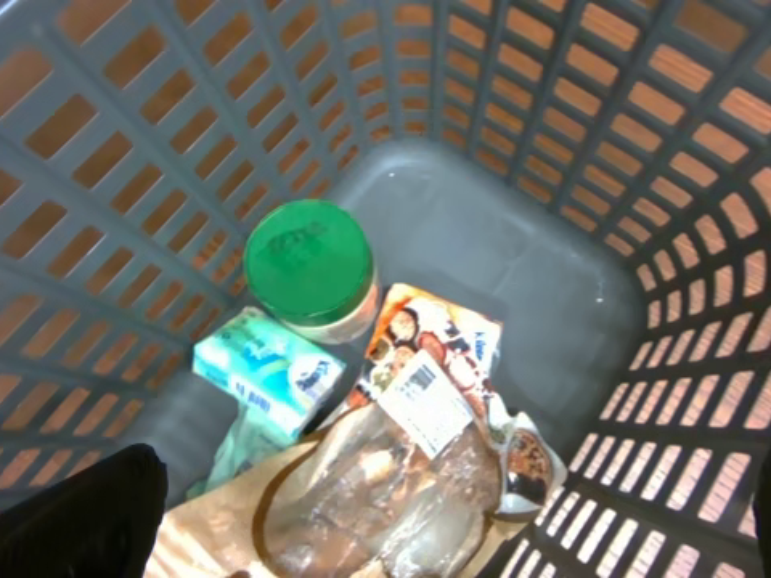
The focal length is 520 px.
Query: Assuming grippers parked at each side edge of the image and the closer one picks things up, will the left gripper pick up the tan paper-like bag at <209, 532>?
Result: yes
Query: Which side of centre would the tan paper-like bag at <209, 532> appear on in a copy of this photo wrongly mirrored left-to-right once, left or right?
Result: right
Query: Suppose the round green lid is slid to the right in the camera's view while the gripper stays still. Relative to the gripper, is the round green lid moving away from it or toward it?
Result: toward it
